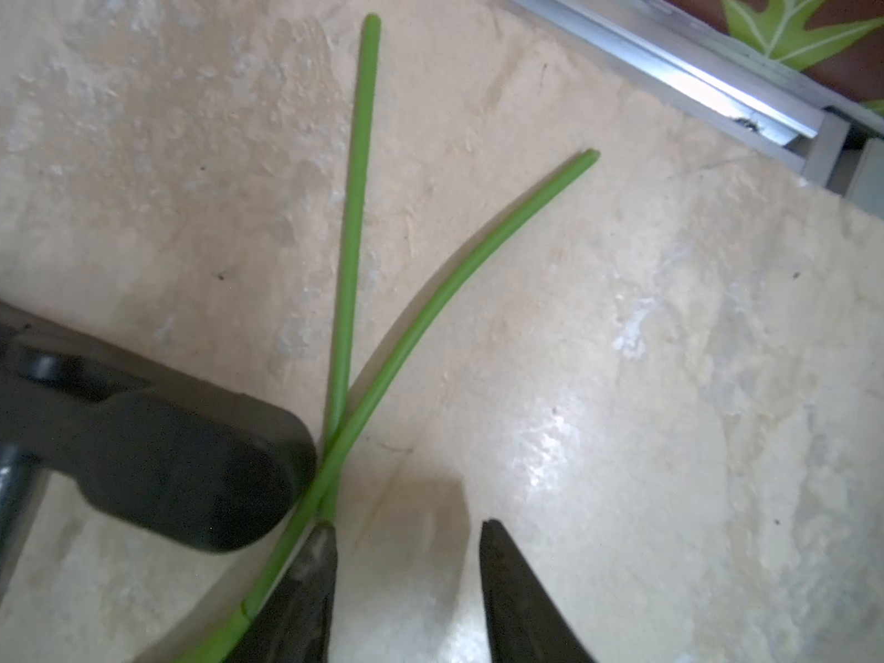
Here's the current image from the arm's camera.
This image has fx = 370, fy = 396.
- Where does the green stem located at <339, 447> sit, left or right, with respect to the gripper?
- left
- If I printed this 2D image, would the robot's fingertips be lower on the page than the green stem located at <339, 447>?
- yes
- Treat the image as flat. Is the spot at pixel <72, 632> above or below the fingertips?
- below
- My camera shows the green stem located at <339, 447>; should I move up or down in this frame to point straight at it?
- up
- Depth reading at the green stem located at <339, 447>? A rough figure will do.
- ~10 cm
